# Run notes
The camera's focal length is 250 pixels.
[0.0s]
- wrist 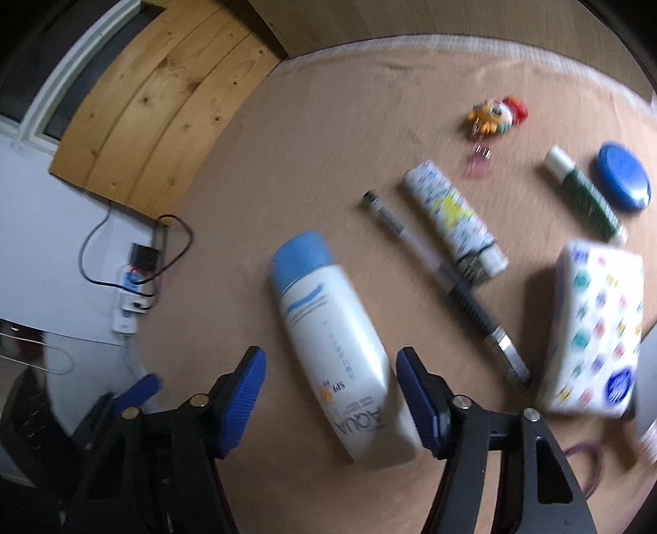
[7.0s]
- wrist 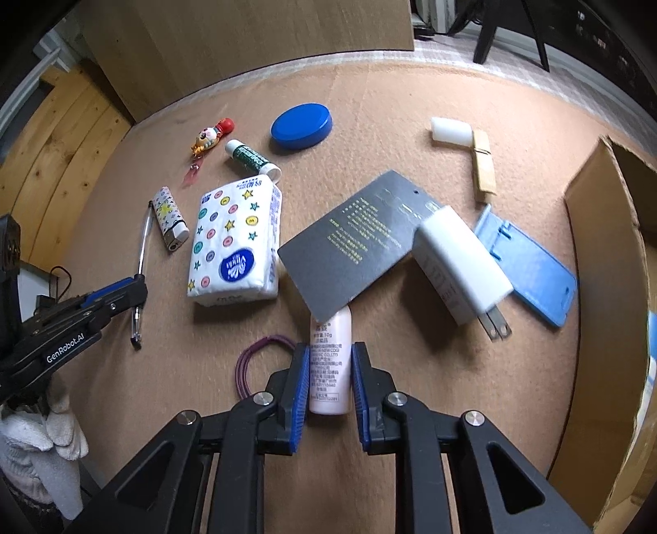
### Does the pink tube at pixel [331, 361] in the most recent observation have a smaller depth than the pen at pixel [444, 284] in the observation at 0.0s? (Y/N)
Y

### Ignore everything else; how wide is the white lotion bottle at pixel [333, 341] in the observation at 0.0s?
4.4 centimeters

